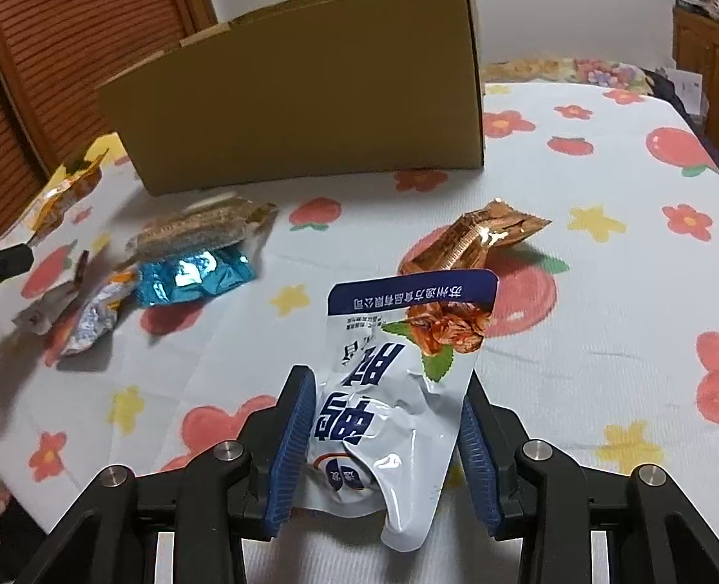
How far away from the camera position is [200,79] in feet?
0.764

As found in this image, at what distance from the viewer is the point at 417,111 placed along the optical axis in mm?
223

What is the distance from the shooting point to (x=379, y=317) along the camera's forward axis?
0.130 m

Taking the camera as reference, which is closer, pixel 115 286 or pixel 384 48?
pixel 384 48

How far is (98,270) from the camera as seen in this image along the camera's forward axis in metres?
0.272

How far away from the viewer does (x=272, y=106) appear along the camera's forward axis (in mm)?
241

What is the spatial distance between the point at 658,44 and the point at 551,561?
7.942 feet

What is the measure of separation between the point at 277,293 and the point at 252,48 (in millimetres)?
155

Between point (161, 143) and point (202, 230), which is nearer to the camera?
point (202, 230)

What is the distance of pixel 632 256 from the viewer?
16.3 cm

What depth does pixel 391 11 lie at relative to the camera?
0.176 metres

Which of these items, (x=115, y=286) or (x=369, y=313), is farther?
(x=115, y=286)

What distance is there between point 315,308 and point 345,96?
0.441ft

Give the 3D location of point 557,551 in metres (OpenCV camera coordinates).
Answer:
(0.032, 0.044, 0.049)

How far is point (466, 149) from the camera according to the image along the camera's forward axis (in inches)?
9.22

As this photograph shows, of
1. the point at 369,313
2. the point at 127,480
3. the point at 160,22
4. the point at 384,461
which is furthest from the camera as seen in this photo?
the point at 160,22

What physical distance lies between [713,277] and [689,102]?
1924mm

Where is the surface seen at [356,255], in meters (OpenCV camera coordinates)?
(-0.002, -0.019, 0.210)

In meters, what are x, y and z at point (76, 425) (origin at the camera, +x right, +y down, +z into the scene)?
(-0.154, 0.074, 0.167)

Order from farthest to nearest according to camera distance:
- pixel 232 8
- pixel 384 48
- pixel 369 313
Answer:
pixel 232 8, pixel 384 48, pixel 369 313

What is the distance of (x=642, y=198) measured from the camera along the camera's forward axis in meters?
0.190

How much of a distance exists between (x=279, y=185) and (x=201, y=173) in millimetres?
78

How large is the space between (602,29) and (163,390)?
2298mm
